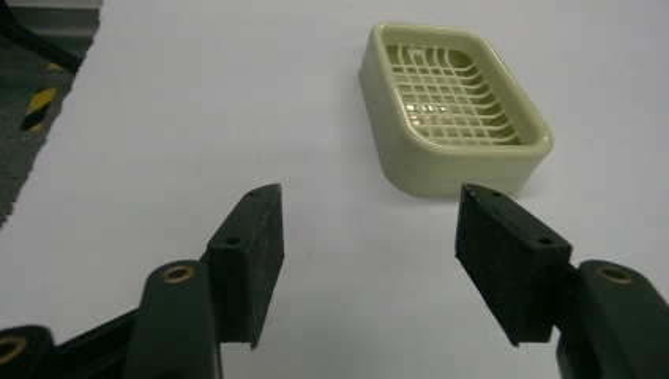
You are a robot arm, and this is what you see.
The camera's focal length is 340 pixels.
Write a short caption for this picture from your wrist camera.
A robot gripper's open black fingers face a pale green soap dish on a white surface.

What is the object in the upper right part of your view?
It looks like a soap dish with a slatted grid inside.

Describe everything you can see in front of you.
A pale green, rounded rectangular dish with a grid insert sits on a plain white surface. Two black gripper fingers reach in from the bottom of the view, open and holding nothing. At the upper left, past the edge of the white surface, there is a dark grey floor with yellow and black striped marking.

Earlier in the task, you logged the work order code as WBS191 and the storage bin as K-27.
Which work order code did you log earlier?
The work order code I logged was WBS191.

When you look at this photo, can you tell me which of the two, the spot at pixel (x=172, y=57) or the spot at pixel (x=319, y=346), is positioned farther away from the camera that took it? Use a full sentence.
Ranking the spot at pixel (x=172, y=57) and the spot at pixel (x=319, y=346) by depth, the farther comes out as the spot at pixel (x=172, y=57).

